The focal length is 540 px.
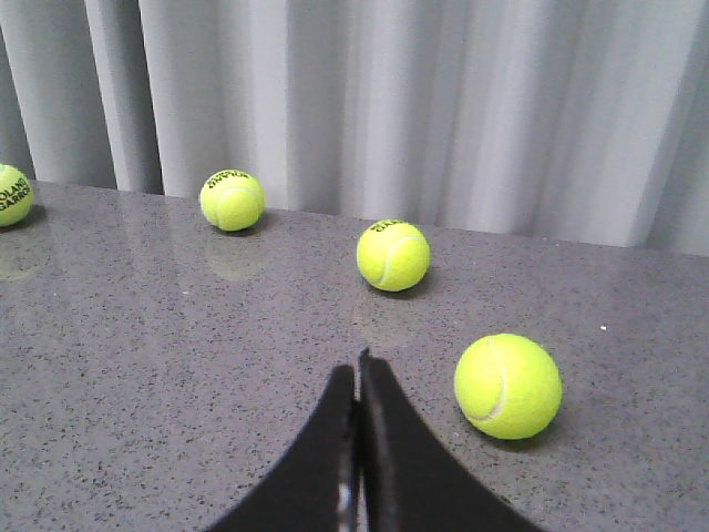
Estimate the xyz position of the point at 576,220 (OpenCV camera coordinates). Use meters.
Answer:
(0.263, -0.039, 0.640)

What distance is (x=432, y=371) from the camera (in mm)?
414

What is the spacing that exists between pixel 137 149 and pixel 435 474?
68.5cm

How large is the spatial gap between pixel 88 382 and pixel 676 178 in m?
0.607

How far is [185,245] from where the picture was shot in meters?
0.574

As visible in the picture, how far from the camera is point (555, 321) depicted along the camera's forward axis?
18.83 inches

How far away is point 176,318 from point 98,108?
14.71 inches

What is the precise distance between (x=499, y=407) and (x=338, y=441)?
0.272m

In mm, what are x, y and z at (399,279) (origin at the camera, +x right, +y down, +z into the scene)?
(43, 24, 483)

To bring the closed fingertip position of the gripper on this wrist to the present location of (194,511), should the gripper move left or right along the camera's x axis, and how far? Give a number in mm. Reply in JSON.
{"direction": "left", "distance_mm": 90}

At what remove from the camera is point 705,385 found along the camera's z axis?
1.360ft

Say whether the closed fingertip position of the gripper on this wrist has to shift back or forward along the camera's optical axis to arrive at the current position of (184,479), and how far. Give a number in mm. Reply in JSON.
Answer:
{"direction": "forward", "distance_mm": 206}

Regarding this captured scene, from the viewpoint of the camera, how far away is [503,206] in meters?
0.627

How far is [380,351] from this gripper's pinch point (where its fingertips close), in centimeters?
32.0

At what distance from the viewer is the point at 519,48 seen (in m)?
0.545

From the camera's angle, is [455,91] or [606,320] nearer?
[606,320]

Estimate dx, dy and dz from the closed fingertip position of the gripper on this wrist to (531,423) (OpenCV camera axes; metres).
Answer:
(0.106, 0.072, 0.217)

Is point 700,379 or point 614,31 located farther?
point 614,31

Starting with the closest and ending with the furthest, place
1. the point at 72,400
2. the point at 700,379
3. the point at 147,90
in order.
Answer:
the point at 72,400, the point at 700,379, the point at 147,90

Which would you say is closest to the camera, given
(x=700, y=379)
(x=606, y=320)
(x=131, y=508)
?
(x=131, y=508)

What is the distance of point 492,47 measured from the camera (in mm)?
562

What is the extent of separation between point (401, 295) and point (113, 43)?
1.407 ft

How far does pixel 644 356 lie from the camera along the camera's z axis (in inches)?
17.42

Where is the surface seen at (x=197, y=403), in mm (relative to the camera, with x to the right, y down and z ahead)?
(-105, 103, 375)

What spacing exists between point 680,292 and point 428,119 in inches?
12.15

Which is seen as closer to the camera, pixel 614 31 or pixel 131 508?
pixel 131 508

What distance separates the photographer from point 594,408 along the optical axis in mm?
388
